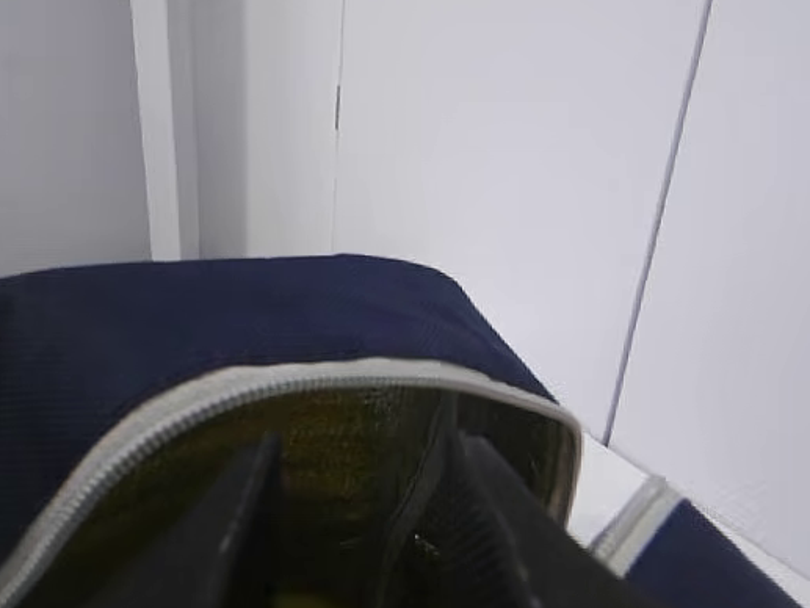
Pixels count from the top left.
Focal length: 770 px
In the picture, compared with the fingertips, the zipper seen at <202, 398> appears higher.
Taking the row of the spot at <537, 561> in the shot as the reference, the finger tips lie above it.
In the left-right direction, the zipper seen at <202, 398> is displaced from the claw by 0.03 m left.
